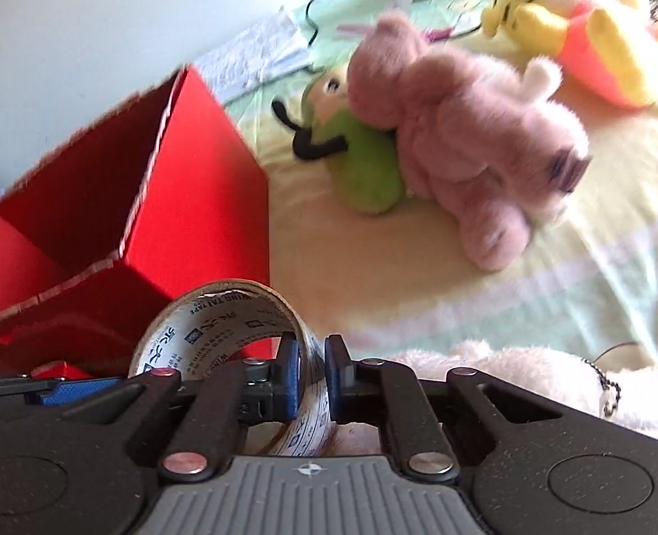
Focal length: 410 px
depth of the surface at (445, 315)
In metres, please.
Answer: Roughly 0.219 m.
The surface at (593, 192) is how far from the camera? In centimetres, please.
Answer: Roughly 21.3 cm.
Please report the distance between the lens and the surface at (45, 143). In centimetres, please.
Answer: Roughly 70.0 cm.
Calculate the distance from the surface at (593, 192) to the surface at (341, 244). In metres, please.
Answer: Roughly 0.166 m.
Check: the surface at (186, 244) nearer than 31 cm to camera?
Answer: Yes.
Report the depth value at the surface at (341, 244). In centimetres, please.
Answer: Roughly 27.4 cm.
